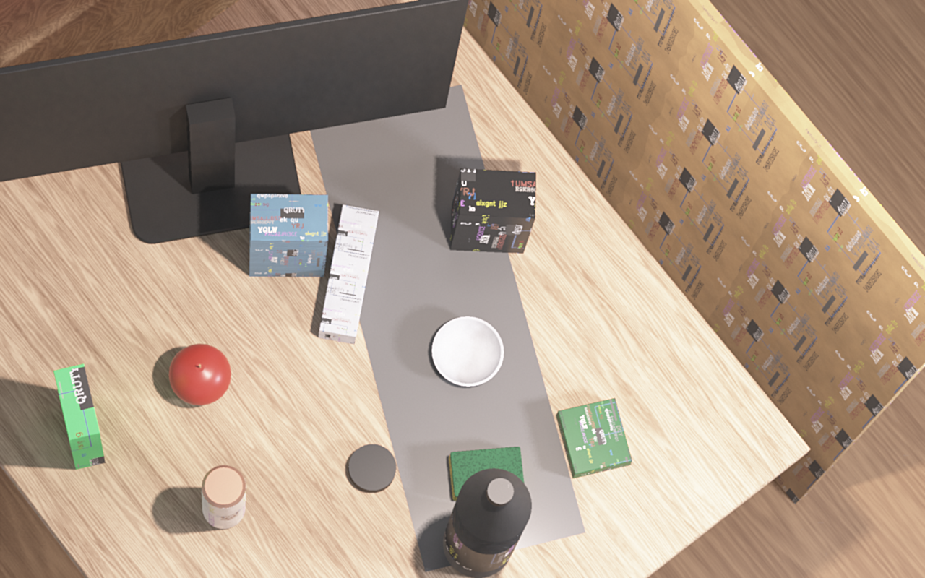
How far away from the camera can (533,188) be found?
3.603m

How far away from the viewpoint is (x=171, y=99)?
3439 mm

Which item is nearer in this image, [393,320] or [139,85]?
[139,85]

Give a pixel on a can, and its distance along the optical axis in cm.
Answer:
(223, 496), 348.5 cm

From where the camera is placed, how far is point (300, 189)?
3731 millimetres

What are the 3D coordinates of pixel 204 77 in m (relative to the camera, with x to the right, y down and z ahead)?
(-0.300, -0.246, 3.391)

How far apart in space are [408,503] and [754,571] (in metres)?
0.934

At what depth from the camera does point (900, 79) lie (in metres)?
4.643

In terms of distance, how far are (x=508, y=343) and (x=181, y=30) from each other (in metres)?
0.786

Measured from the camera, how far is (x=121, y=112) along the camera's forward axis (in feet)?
11.309

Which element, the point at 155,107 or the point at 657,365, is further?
the point at 657,365

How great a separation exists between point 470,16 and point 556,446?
2.851 ft

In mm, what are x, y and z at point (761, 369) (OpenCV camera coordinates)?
(428, 115, 4171)

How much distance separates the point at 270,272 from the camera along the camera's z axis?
3.683 m

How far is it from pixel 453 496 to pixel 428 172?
1.411 ft

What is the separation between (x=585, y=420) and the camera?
3656 mm

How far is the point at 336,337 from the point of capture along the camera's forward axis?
367.1 centimetres

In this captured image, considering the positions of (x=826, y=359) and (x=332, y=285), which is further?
(x=826, y=359)
